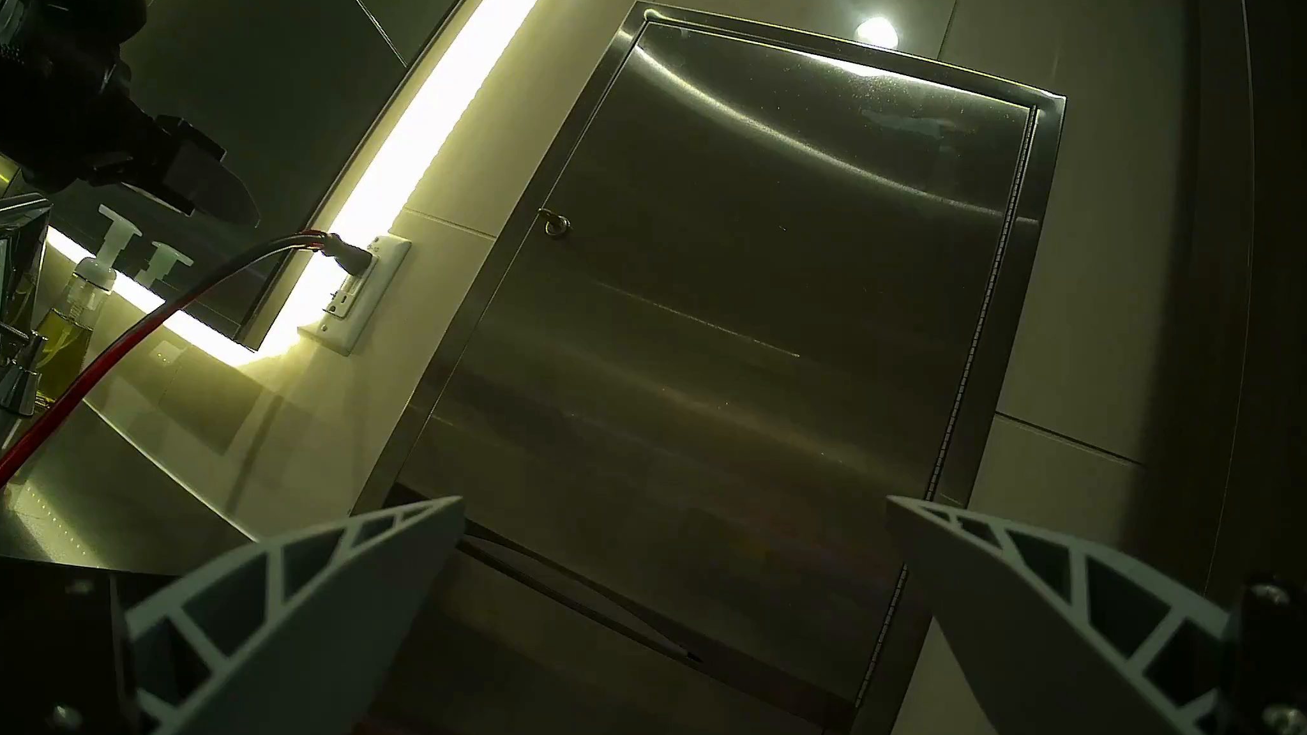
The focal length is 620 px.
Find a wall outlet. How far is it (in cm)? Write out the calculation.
Position in the image: (339, 328)
Opposite edges: (322, 344), (388, 234)
Apparent size = sqrt((388 - 322)**2 + (344 - 234)**2) = 128 px
True size ~ 12.0 cm
Depth = focal length * true size / apparent size = 620 * 12.0 / 128 = 58.1 cm
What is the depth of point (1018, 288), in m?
0.468
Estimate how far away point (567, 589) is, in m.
0.452
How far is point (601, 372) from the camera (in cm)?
50.0
